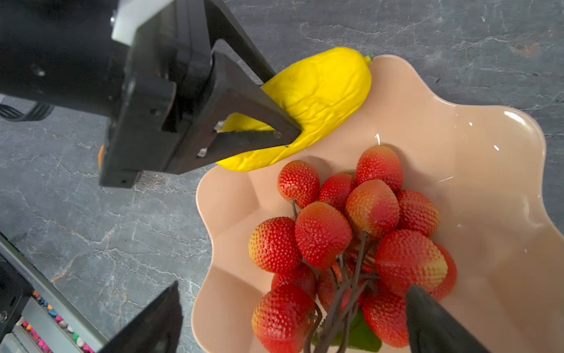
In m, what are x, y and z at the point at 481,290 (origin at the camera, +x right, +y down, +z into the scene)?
(0.135, 0.071, 0.177)

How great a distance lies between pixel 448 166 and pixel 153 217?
312 millimetres

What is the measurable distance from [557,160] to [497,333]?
0.138 metres

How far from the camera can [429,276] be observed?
0.467 ft

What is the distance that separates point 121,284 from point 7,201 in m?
0.285

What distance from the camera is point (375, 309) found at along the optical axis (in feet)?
0.579

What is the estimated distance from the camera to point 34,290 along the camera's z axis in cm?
36.1

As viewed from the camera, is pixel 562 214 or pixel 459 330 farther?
pixel 562 214

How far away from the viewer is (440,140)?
0.194 meters

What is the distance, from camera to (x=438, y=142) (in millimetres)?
196

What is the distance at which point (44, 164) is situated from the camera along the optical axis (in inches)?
16.52

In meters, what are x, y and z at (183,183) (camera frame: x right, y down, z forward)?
(-0.117, 0.006, 0.316)

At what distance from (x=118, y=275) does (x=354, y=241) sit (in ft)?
0.930

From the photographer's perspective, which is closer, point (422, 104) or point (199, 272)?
point (422, 104)

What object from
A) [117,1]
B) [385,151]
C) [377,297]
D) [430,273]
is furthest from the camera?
[385,151]

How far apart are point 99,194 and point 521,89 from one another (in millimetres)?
487

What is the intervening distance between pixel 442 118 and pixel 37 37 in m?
0.228

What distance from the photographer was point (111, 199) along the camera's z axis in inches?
13.81

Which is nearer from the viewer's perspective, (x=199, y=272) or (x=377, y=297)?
(x=377, y=297)

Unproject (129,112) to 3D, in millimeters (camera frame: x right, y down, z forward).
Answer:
(-53, -21, 91)

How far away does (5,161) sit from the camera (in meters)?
0.458

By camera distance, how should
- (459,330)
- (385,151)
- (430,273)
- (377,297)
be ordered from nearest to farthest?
(459,330) → (430,273) → (377,297) → (385,151)

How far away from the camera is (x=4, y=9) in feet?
0.264
